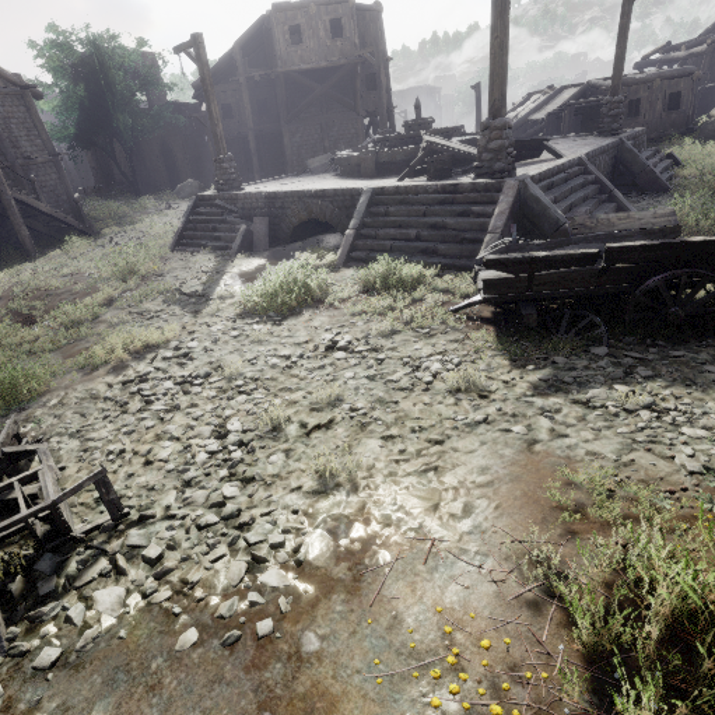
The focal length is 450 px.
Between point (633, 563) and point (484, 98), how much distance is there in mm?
92666

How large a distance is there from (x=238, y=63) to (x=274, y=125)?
14.9 feet

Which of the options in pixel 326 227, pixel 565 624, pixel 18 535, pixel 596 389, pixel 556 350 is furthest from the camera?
pixel 326 227

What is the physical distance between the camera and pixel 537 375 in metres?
5.66

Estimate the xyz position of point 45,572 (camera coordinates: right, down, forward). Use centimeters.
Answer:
(-262, 181, 352)

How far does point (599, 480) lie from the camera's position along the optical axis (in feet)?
13.2

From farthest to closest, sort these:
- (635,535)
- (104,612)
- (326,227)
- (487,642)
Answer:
(326,227) → (635,535) → (104,612) → (487,642)

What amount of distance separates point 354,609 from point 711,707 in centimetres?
196

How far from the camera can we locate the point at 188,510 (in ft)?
13.4

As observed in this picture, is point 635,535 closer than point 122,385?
Yes

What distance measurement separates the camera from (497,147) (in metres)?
10.1

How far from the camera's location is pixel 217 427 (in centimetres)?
532

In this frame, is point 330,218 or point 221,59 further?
point 221,59

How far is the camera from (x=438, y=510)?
3.87 metres

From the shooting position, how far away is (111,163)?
39.4m

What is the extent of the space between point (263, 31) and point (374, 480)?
3351cm

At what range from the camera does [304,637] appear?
116 inches

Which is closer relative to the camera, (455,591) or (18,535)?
(455,591)

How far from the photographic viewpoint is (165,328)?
8199mm

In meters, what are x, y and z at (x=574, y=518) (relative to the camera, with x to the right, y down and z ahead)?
(1.72, 1.29, 3.67)

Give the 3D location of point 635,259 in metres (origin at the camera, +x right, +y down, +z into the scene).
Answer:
(3.62, -1.27, 6.19)

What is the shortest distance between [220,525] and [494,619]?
234cm

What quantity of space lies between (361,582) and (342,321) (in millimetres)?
5258
